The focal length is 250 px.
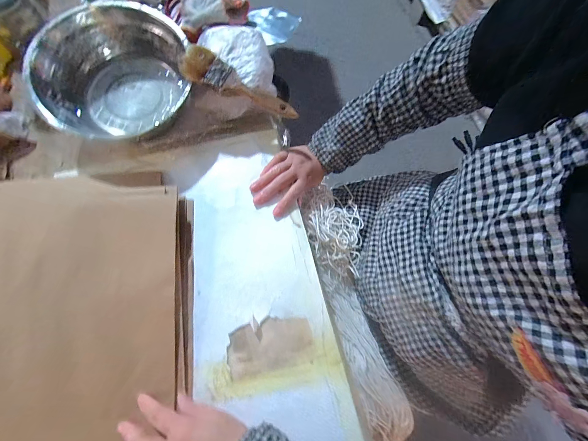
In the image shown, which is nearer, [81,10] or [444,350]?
[444,350]

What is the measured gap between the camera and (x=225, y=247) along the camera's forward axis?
1.272 ft

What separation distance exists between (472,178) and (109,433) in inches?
18.82

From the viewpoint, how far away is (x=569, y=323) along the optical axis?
0.508 feet

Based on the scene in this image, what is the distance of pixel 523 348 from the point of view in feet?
0.58

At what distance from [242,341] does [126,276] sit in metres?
0.18

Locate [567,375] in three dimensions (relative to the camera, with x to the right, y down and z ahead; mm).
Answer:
(167, 95, 156)

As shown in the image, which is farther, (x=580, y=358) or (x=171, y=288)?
(x=171, y=288)

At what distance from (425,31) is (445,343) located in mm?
1776

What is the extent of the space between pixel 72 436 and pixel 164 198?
0.30 metres

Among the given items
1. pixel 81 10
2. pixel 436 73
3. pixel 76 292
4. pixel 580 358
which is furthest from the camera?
pixel 81 10

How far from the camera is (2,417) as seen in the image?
0.944ft

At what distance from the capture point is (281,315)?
1.178ft

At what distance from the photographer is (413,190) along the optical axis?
39.8cm

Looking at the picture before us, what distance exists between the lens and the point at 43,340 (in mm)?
311

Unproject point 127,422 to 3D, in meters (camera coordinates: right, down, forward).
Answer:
(-0.198, 0.241, 0.303)

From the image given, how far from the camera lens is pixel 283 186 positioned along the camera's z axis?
0.41 meters

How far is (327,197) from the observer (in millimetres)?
480

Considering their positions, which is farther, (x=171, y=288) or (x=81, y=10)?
(x=81, y=10)

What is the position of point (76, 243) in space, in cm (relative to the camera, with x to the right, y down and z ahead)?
(-29.3, 3.0, 34.3)

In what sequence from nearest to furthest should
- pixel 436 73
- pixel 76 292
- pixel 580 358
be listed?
pixel 580 358
pixel 436 73
pixel 76 292

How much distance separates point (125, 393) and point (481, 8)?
1823 millimetres

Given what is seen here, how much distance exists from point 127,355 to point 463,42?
53.0 centimetres
